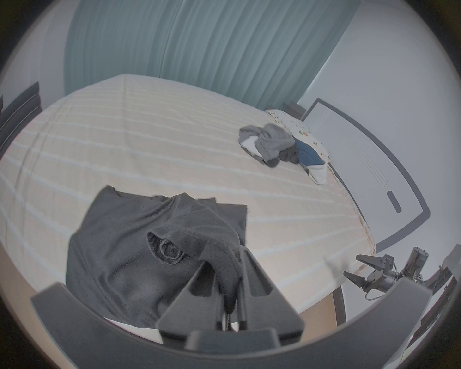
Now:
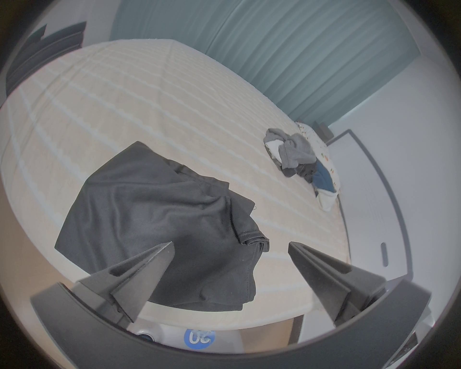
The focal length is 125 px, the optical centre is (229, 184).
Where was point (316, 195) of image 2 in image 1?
[307, 173]
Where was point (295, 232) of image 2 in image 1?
[298, 217]
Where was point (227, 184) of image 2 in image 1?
[214, 199]
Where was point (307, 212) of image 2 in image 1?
[304, 193]
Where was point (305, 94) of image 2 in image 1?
[265, 81]
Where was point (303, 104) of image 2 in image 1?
[267, 91]
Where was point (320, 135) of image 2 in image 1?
[292, 114]
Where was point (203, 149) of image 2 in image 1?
[182, 174]
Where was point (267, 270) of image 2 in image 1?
[281, 263]
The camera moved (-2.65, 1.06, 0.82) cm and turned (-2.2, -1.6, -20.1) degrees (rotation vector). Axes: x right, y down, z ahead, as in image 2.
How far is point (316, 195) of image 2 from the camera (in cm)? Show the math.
In image 1: (307, 173)
Lens distortion: too large to triangulate
Estimated depth ≈ 57.0 cm
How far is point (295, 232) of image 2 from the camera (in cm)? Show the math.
In image 1: (298, 217)
Lens distortion: too large to triangulate
Estimated depth ≈ 34.6 cm
